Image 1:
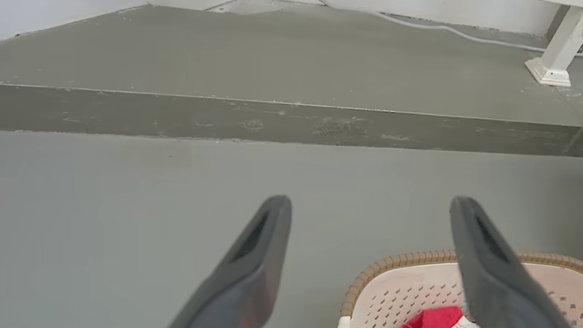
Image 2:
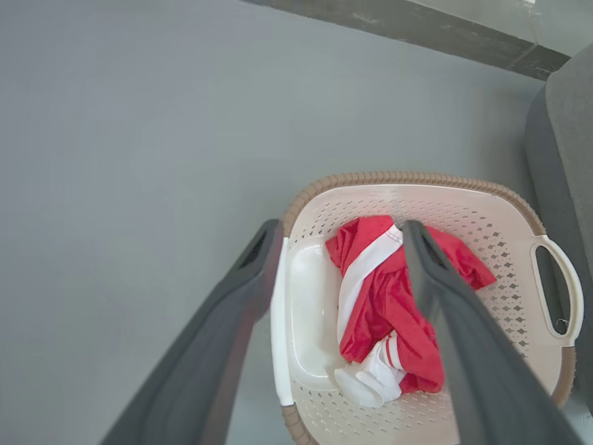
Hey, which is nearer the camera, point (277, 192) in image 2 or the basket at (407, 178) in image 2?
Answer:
the basket at (407, 178) in image 2
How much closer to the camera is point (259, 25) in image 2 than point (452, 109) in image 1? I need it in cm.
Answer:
16.3 centimeters
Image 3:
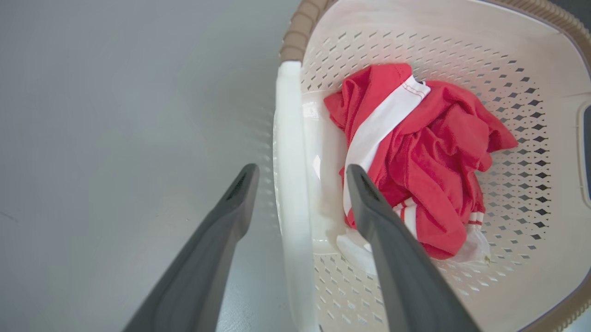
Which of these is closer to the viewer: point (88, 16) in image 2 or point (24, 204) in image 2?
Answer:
point (24, 204) in image 2
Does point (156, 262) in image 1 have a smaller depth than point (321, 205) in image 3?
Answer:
no
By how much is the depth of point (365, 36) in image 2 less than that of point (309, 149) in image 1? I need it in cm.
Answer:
13.2 centimeters
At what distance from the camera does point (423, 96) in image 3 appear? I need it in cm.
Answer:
19.3 centimeters
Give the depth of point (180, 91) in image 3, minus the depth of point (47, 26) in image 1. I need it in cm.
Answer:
-43.6 centimeters
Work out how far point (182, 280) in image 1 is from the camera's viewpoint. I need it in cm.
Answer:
47.0 centimeters
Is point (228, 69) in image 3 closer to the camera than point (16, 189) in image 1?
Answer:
yes
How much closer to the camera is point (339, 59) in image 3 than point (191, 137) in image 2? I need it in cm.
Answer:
21.0 centimeters
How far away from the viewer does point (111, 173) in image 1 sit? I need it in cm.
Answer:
56.7 centimeters
